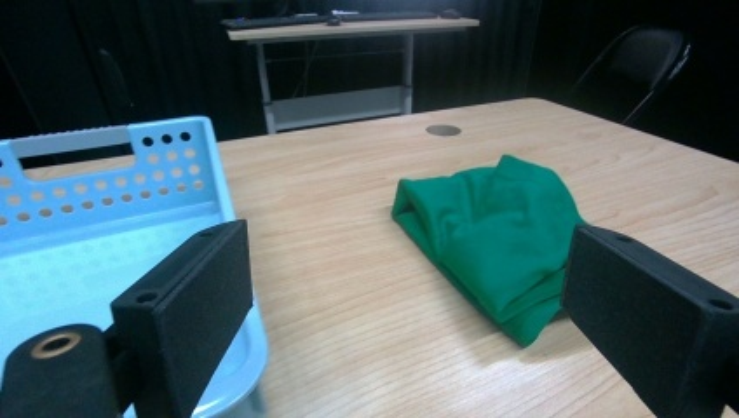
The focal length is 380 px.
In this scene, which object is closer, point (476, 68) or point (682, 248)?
point (682, 248)

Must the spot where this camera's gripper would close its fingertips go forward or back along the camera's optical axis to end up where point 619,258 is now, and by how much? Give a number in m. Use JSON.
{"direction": "back", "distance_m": 0.037}

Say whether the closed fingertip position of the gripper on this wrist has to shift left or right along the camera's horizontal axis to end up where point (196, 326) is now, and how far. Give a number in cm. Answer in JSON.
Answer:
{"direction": "left", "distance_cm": 4.2}

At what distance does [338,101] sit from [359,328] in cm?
195.5

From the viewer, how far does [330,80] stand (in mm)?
2043

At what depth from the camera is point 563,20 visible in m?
1.318

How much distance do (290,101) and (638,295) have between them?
2053 mm

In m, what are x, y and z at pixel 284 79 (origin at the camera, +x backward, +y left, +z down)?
(-1.974, 0.443, -0.681)

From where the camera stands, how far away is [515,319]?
0.219 meters

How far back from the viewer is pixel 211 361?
77 millimetres

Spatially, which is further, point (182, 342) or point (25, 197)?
point (25, 197)

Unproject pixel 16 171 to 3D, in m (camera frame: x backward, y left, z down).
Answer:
(-0.297, 0.279, -0.030)

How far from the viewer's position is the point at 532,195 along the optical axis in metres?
0.259

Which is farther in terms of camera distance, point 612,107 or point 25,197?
point 612,107

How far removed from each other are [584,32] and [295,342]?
1460 millimetres

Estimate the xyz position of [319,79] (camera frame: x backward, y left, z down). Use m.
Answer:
(-2.021, 0.267, -0.697)

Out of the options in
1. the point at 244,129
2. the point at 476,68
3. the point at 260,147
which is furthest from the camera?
the point at 476,68

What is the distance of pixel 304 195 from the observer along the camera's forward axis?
0.382 metres

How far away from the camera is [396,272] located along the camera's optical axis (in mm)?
280

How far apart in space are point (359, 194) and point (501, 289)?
19.6cm

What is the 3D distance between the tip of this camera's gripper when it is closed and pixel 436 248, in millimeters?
173

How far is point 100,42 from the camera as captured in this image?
3.942 feet

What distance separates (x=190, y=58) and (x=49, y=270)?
187.9cm

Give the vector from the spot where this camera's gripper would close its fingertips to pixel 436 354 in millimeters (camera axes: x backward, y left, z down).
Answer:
(-105, -29, 76)

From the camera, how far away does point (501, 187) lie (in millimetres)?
292

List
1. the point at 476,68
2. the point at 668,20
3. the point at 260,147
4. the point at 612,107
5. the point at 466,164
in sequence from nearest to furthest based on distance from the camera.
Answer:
the point at 466,164 < the point at 260,147 < the point at 668,20 < the point at 612,107 < the point at 476,68

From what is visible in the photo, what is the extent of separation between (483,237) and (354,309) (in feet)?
0.320
